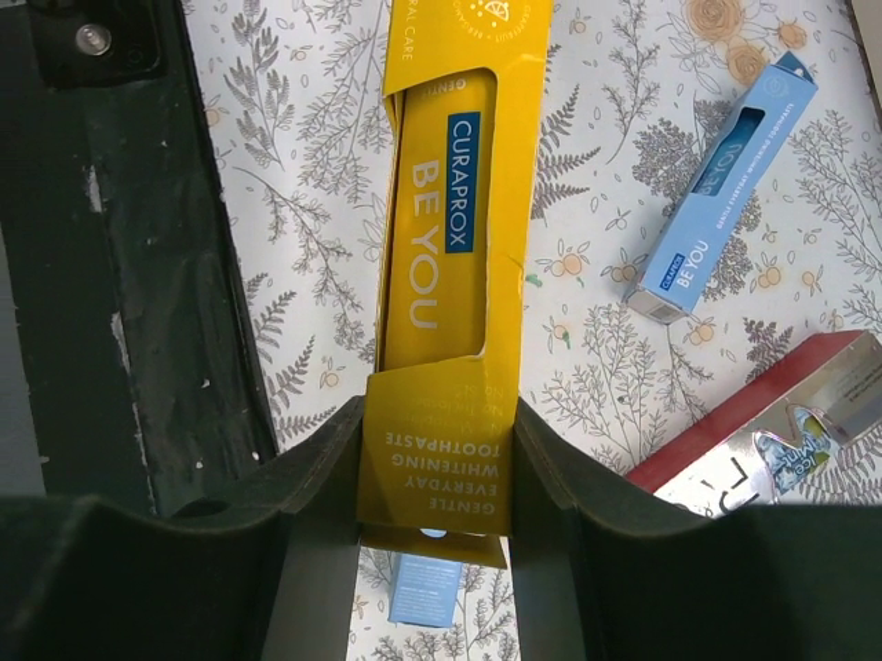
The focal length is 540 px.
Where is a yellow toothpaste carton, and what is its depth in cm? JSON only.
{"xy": [463, 58], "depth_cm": 11.5}
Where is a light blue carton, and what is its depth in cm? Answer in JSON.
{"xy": [666, 289], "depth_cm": 29.8}
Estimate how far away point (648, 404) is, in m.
0.331
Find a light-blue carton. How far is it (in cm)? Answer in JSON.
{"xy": [423, 581], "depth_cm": 27.6}
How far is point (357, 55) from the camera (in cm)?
33.4
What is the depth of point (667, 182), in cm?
34.3
